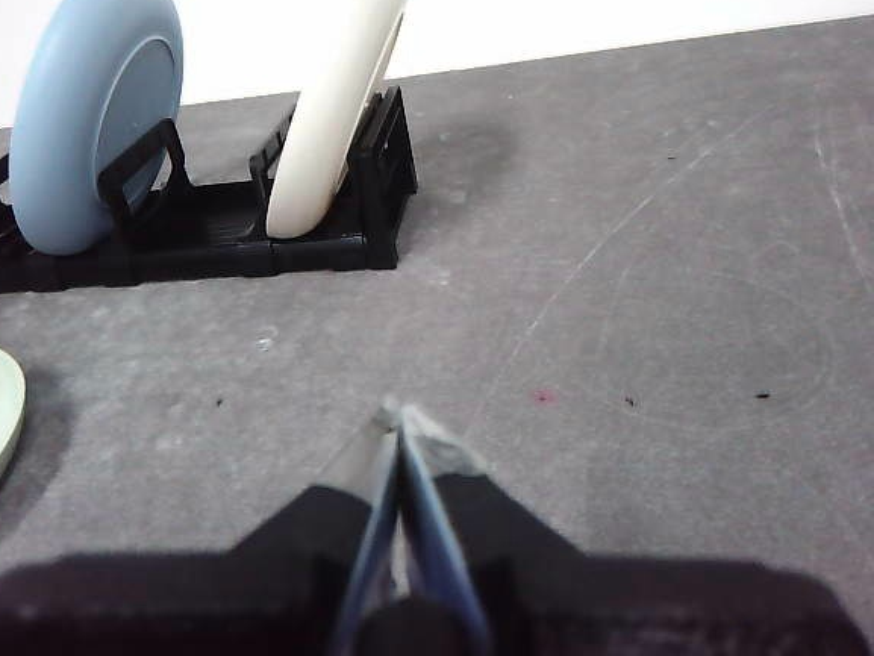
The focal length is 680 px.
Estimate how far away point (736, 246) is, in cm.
37.8
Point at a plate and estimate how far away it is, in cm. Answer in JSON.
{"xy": [105, 76], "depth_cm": 38.2}
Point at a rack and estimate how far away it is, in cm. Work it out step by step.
Position in the image: (193, 232)
Edges: (153, 127), (163, 278)
Size in pixels = √((163 - 153)² + (278 - 127)²) = 151 px
Physical size ≈ 11.0 cm
Distance = focal length · physical size / size in pixels = 680 · 11.0 / 151 = 49.5 cm
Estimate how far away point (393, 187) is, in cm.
45.5
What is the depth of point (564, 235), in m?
0.423
